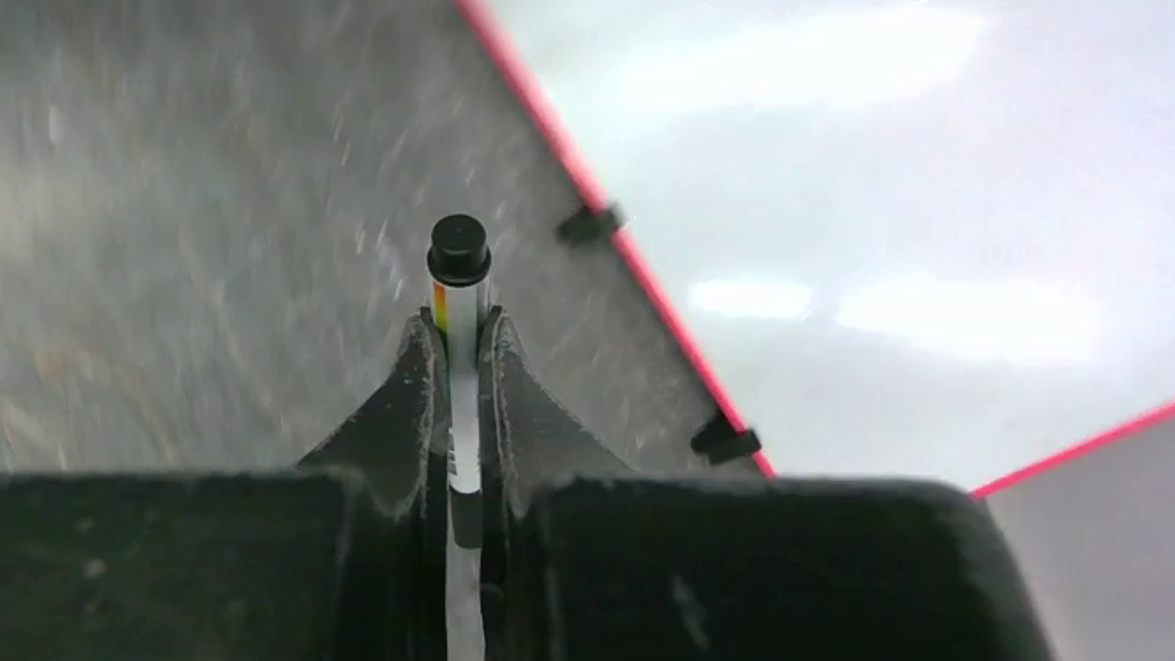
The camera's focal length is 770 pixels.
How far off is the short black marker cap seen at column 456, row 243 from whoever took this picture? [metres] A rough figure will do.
0.12 m

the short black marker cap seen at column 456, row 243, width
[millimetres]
10 mm

